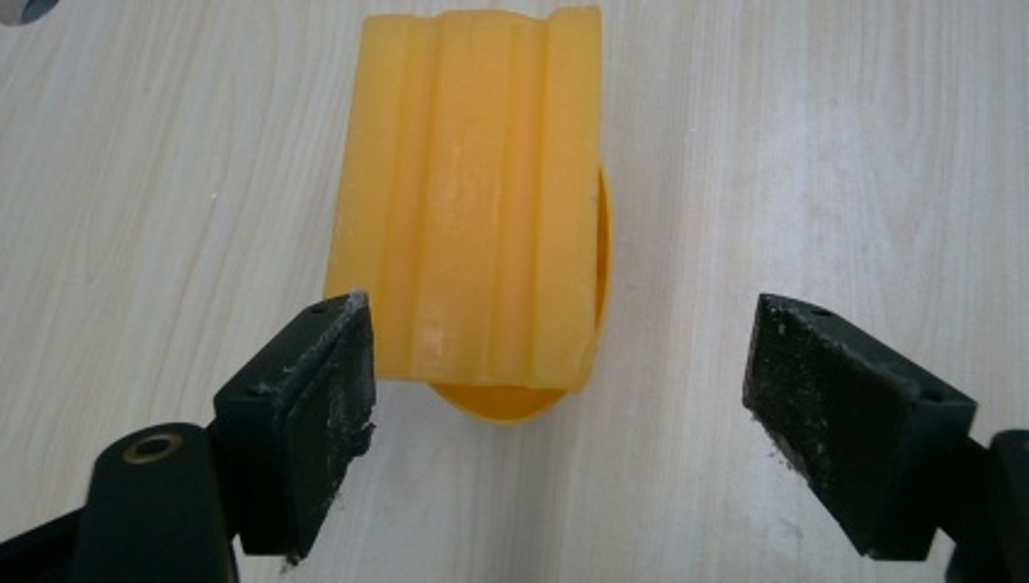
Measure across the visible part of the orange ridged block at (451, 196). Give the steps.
True size ≈ 6.9 cm
Edges: (340, 195), (597, 199)
Size in pixels = √((597 - 340)² + (199 - 195)²) = 257 px
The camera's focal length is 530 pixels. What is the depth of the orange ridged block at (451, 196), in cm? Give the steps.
Distance from the camera = focal length · true size / size in pixels = 530 · 6.9 / 257 = 14.2 cm
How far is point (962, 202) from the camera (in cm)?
20.7
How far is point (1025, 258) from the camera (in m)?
0.20
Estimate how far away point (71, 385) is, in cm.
23.7
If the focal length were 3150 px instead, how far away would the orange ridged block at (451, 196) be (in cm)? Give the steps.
Distance from the camera = focal length · true size / size in pixels = 3150 · 6.9 / 257 = 84.6 cm
